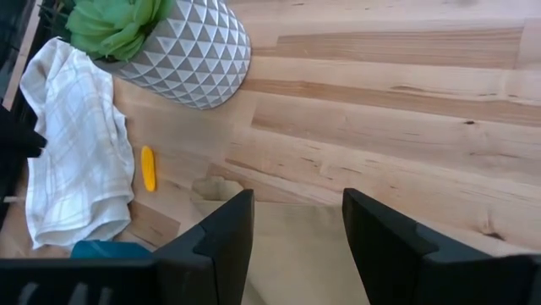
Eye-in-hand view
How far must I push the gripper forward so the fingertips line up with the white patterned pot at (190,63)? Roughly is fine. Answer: about 7 inches
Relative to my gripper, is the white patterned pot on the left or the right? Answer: left
